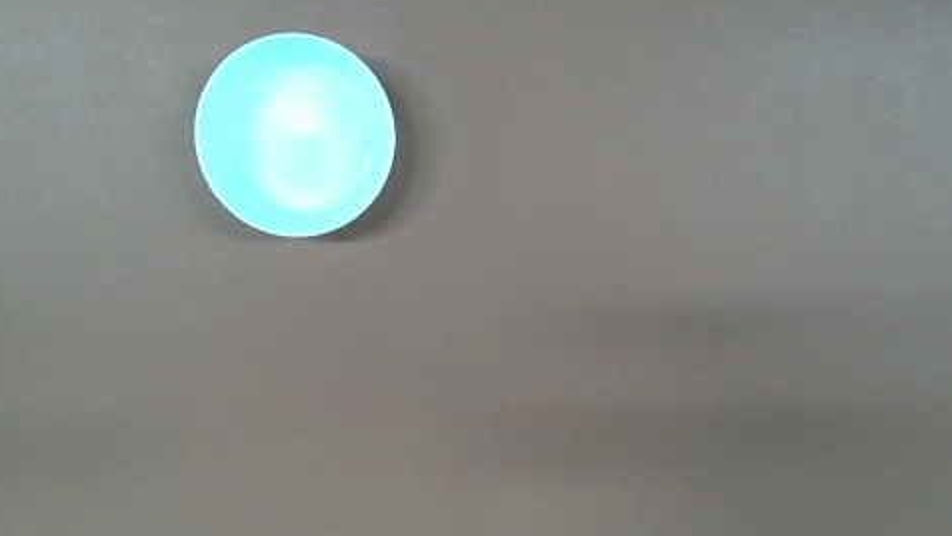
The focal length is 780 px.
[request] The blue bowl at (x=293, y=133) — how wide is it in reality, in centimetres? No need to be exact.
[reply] 12
